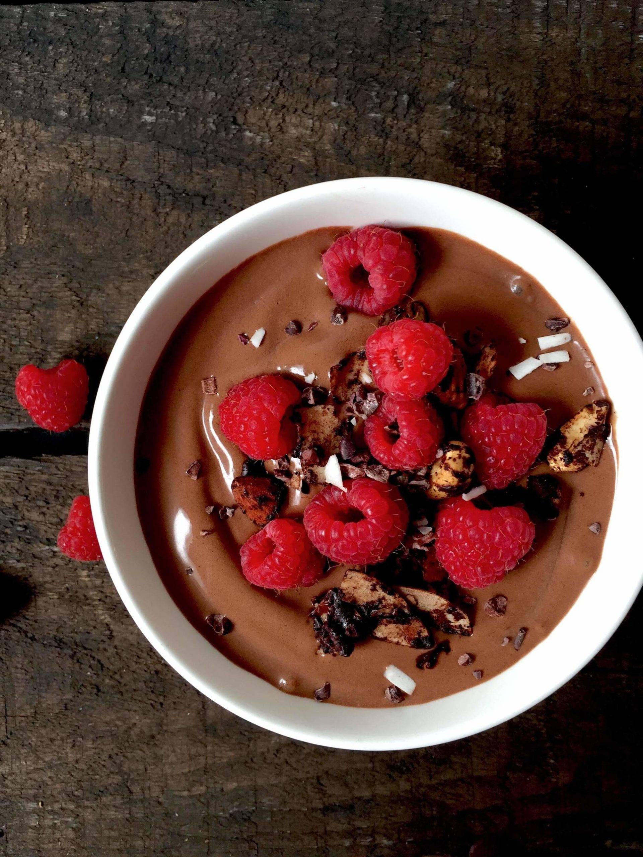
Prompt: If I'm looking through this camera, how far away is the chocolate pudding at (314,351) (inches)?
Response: around 7.3 inches

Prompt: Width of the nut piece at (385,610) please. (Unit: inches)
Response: around 0.4 inches

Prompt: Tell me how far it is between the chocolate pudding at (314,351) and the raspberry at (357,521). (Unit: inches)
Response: around 1.5 inches

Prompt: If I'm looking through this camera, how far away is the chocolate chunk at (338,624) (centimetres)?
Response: around 18.7 centimetres

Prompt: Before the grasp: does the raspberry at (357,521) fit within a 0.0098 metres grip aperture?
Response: no

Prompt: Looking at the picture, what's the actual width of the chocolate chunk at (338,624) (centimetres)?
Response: around 1.2 centimetres

